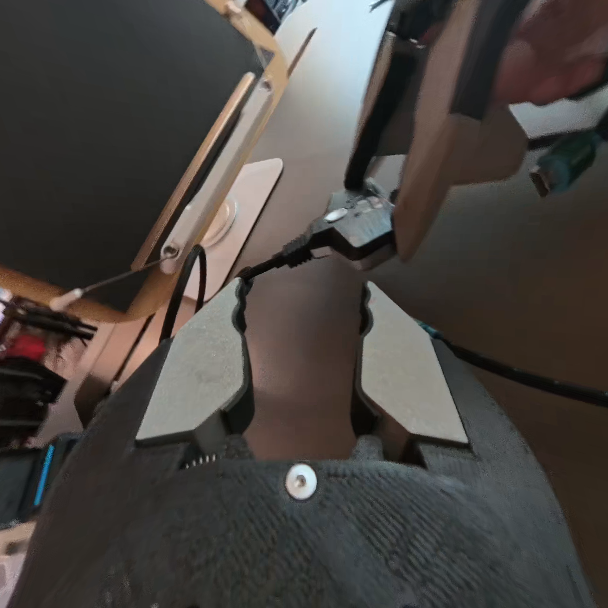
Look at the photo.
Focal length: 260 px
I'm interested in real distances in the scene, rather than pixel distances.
<question>Pixel (566, 374) to pixel (354, 270), how far? Roughly is fine. Write numbers in words.</question>
<answer>fourteen centimetres</answer>
<question>For the log: distance between pixel (268, 133) and pixel (474, 54)? Roughly is fine. Write numbers in words.</question>
<answer>forty centimetres</answer>
<question>I want to know how far pixel (275, 26) is from pixel (166, 3). Roughly is fine. Write numbers in words.</question>
<answer>two hundred sixty-two centimetres</answer>
<question>How far is pixel (354, 270) from me, looking through this camera? Roughly is fine. Write numbers in words.</question>
<answer>twenty-two centimetres</answer>
<question>what depth is pixel (566, 374) at
Roughly is fine. Write numbers in words.</question>
<answer>thirteen centimetres</answer>
<question>Which one is more in the foreground, pixel (450, 147) or pixel (268, 133)?</question>
<answer>pixel (450, 147)</answer>
